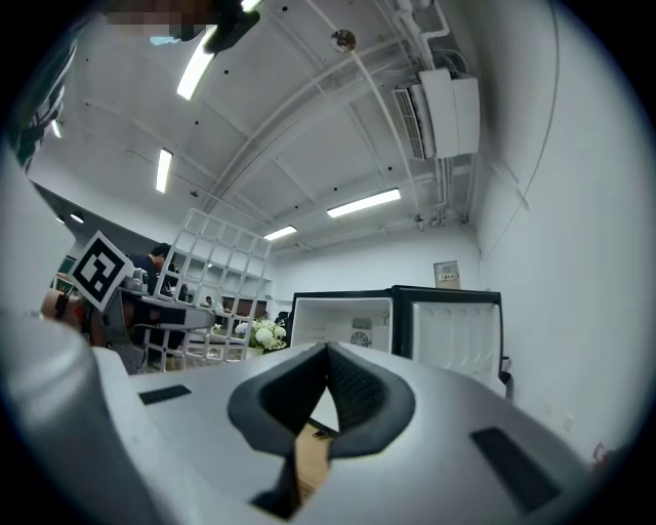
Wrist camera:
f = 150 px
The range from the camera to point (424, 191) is 2.33 metres.
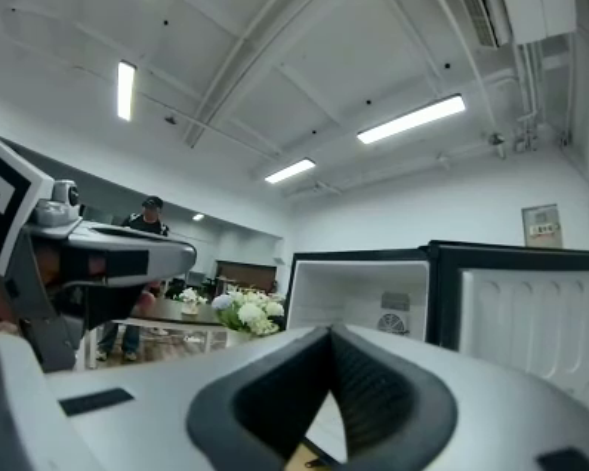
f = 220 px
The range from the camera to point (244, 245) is 6.05 metres.
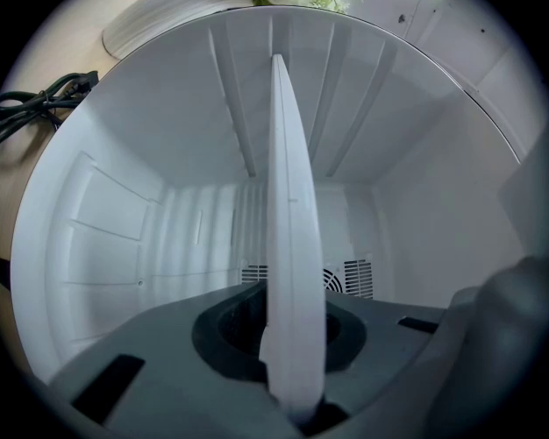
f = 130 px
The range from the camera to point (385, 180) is 0.17 metres.
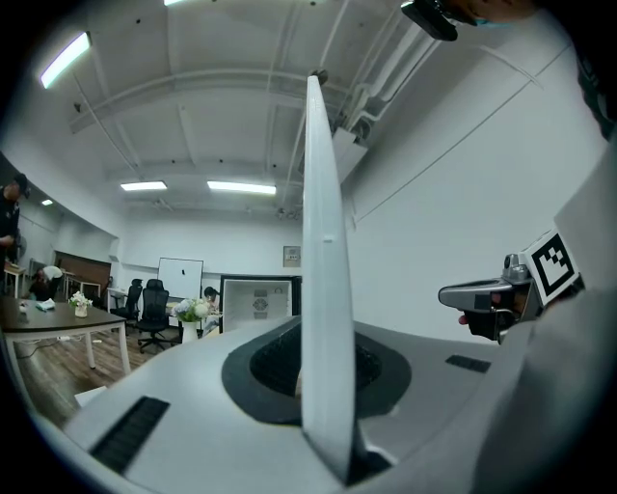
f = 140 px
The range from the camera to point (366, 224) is 2.11 metres.
